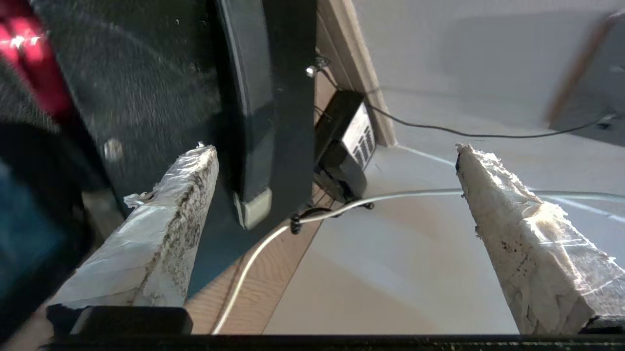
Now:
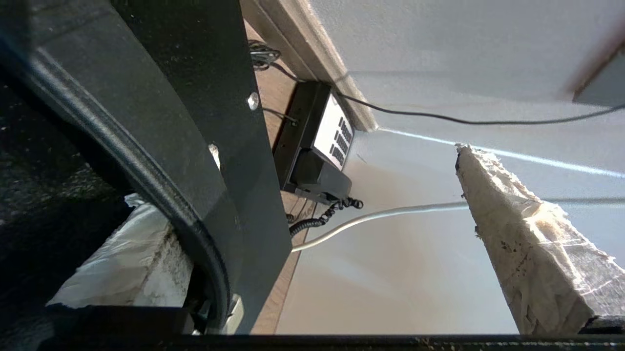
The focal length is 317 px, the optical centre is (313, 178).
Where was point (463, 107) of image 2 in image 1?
[465, 127]
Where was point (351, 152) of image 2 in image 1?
[371, 162]
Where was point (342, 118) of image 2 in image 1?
[368, 127]
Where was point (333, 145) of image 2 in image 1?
[357, 147]
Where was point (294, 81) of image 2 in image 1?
[335, 88]
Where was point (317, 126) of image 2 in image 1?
[347, 124]
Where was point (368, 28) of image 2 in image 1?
[398, 50]
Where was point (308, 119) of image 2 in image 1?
[341, 119]
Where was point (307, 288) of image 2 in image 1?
[312, 273]
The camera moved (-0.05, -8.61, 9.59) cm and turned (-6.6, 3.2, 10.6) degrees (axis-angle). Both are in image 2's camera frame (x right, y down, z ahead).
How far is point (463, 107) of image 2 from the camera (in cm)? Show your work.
In image 1: (465, 127)
Lens distortion: small
Without the rotation = (465, 127) rotated by (6.6, -3.2, -10.6) degrees = (433, 65)
Shift in y = 65 - 107 = -42 px
Pixels from centre = 65 - 178 = -113 px
Depth = (focal length * move down - pixels from centre * move ahead) / shift = (317 * (-8.61) - (-113) * 9.59) / (-42) = (-2729.37 - (-1083.67)) / (-42) = -1645.7 / (-42) = 39.2 cm
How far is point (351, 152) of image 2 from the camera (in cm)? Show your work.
In image 1: (371, 162)
Lens distortion: small
Without the rotation = (371, 162) rotated by (6.6, -3.2, -10.6) degrees = (346, 117)
Shift in y = 117 - 152 = -35 px
Pixels from centre = 117 - 178 = -61 px
Depth = (focal length * move down - pixels from centre * move ahead) / shift = (317 * (-8.61) - (-61) * 9.59) / (-35) = (-2729.37 - (-584.99)) / (-35) = -2144.38 / (-35) = 61.3 cm
